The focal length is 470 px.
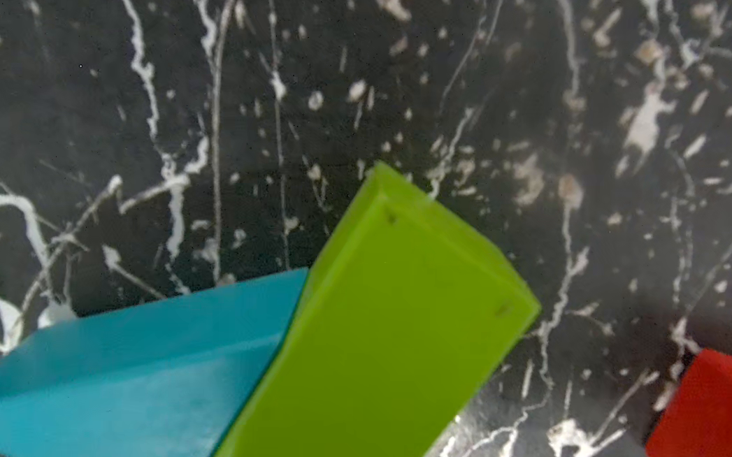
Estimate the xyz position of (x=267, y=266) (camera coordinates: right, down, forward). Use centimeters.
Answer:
(-2.0, 0.8, 9.9)

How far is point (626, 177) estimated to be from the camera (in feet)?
0.30

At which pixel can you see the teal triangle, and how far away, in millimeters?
(120, 392), 71 millimeters

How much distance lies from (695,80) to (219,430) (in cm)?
10.2

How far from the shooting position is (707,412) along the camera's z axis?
92 mm

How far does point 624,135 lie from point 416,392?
0.06m

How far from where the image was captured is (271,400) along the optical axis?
7.0 centimetres

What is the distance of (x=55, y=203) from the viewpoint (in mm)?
97

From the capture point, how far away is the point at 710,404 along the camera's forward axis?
9.2 centimetres

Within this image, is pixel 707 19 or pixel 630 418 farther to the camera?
pixel 630 418

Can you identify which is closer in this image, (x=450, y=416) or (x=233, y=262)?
(x=450, y=416)

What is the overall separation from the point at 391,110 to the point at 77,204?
64 mm

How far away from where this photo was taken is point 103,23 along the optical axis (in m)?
0.09

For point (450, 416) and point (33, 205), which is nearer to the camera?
point (450, 416)

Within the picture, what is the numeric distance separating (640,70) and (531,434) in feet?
0.25

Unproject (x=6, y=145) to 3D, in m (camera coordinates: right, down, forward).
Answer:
(-0.067, -0.014, 0.095)

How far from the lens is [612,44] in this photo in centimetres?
8.6

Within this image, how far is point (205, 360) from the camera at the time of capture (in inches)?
2.73
